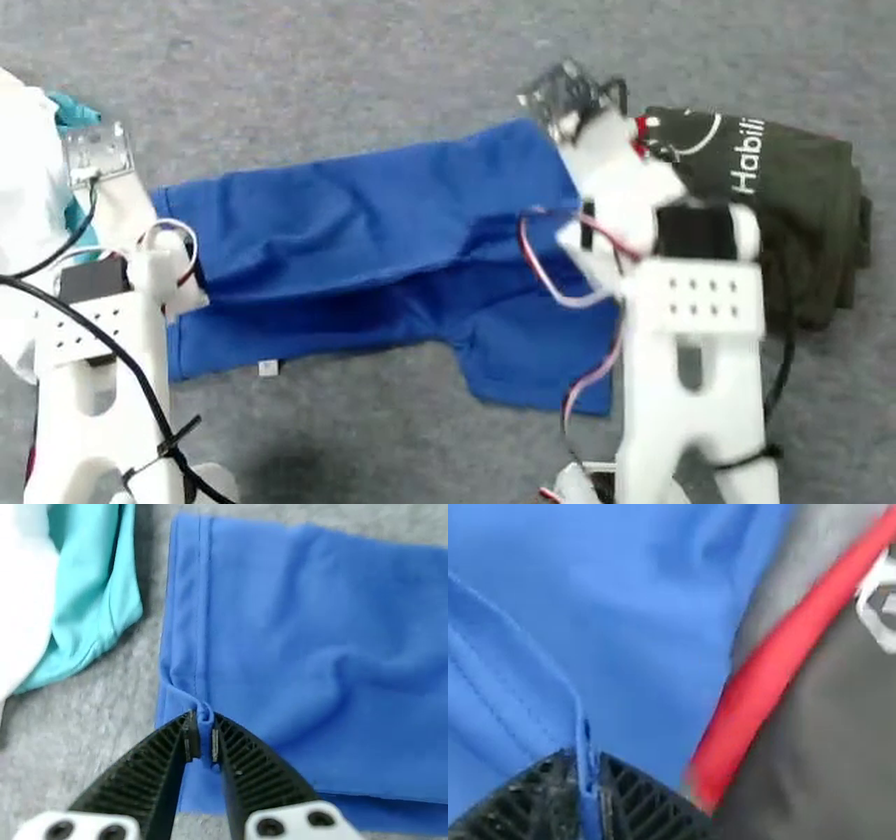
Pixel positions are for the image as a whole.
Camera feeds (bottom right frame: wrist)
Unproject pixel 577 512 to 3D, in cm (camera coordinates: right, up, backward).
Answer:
(-3.3, 5.5, -21.4)

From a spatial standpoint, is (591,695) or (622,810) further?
(591,695)

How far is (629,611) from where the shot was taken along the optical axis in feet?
0.682

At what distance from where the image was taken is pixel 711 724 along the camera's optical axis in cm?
22.6

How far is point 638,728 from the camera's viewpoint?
0.681 ft

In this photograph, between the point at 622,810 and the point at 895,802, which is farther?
the point at 895,802

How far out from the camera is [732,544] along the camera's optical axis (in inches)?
8.78

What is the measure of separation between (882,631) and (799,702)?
0.145 ft

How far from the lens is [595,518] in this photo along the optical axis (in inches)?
8.45

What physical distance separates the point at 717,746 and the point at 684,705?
0.075ft

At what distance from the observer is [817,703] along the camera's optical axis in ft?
0.698

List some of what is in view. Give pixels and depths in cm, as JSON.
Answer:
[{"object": "blue shirt", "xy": [499, 548], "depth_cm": 20.6}]

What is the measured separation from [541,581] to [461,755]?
0.064 m

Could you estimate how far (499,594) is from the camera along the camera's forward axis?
0.670 feet

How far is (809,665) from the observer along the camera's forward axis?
22.3 centimetres

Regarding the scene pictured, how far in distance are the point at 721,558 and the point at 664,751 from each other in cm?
7.1

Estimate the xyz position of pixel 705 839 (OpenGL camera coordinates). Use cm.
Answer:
(0.6, -2.8, -10.4)
